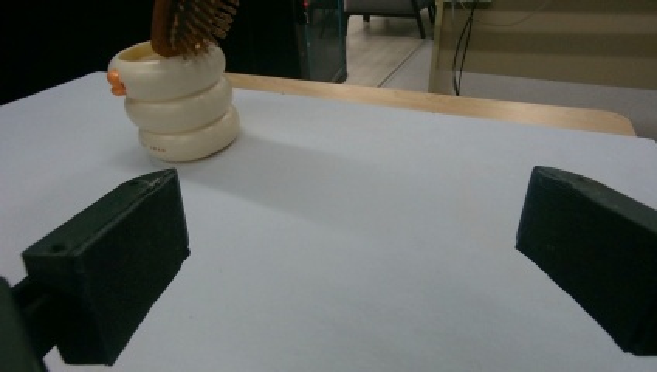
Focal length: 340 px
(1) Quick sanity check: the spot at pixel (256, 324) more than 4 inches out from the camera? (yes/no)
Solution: yes
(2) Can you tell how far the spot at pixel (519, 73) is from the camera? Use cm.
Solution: Somewhere near 132.0 centimetres.
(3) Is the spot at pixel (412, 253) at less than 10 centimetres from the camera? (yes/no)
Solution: no
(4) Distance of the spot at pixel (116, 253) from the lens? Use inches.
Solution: Close to 2.5 inches.
